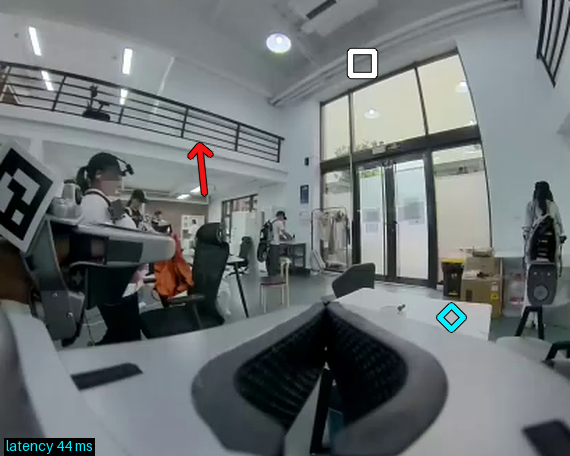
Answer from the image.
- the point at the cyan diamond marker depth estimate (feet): 2.1
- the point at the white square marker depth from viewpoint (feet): 11.0
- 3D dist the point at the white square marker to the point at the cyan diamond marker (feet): 15.6
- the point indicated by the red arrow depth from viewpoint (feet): 12.8
